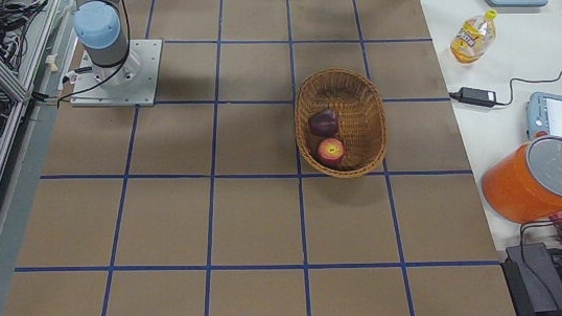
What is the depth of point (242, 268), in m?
0.945
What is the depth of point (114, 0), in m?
1.092
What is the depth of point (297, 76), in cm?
122.7
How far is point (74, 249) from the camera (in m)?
0.968
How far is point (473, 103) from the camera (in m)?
1.262
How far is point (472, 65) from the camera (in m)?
1.338
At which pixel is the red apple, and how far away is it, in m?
(331, 151), 1.009 m
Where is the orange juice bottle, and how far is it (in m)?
(476, 34), 1.261 m
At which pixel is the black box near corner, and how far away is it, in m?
(547, 289), 0.902 m
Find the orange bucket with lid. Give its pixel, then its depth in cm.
(540, 180), 91.7 cm
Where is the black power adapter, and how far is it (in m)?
(479, 97), 1.256 m
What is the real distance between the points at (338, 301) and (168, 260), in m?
0.422
